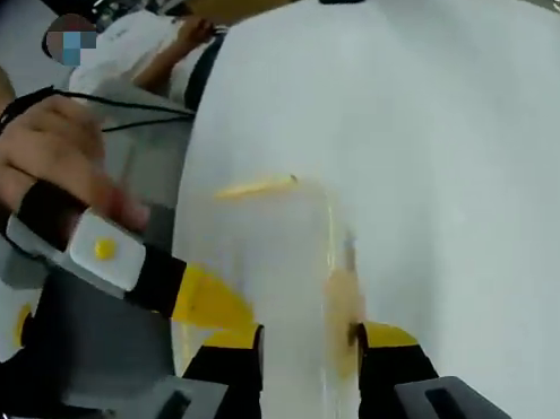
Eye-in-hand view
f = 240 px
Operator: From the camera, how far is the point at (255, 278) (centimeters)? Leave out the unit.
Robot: 22
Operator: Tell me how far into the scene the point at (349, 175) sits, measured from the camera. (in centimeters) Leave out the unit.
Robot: 21
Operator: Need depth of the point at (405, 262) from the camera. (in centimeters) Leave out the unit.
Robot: 17
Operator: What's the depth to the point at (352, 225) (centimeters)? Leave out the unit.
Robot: 19
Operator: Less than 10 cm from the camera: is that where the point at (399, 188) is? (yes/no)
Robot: No.
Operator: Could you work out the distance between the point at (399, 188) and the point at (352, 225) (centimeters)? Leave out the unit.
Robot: 5
